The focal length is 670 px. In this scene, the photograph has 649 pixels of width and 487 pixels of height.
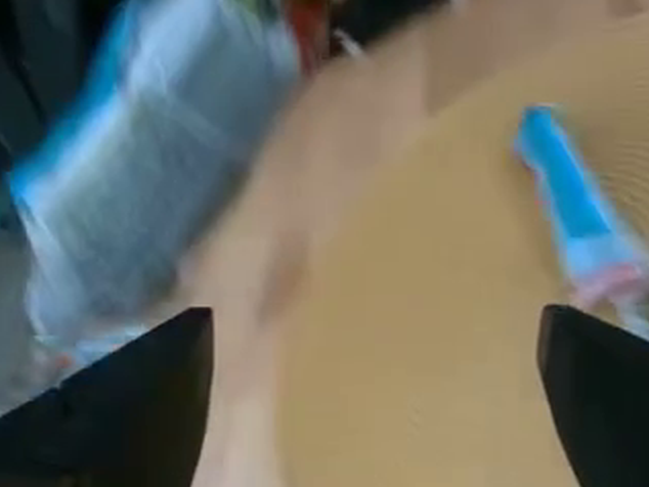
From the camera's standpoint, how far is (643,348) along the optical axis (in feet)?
0.294

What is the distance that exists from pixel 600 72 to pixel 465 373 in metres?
0.206

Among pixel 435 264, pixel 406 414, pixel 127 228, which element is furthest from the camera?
pixel 435 264

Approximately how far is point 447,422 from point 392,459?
0.035 meters

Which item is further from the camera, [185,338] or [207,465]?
[207,465]

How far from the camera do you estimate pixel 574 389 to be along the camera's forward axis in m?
0.095

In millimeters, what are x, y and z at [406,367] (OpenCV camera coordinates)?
(45, 68, 372)

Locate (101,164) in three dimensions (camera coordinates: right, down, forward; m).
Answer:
(-0.037, -0.013, 0.106)

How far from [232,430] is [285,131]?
12.63 inches

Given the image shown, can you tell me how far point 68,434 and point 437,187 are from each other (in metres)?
0.398

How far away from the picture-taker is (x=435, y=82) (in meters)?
0.532

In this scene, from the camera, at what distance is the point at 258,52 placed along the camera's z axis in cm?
10.6

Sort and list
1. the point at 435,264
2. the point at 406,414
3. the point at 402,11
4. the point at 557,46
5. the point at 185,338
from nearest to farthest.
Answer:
the point at 185,338
the point at 406,414
the point at 435,264
the point at 557,46
the point at 402,11

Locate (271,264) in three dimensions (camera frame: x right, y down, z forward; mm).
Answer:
(-44, 17, 532)

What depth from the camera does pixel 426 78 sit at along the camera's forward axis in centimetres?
54.3

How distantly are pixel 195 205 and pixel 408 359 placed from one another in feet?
0.907

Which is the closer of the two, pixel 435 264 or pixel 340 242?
pixel 435 264

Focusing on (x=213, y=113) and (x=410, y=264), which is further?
(x=410, y=264)

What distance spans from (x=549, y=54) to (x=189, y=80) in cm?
39.9

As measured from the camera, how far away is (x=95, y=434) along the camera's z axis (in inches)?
2.54

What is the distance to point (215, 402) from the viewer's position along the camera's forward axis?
0.472 meters

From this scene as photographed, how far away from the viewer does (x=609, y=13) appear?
0.441m

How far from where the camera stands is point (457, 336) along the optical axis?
0.360 metres
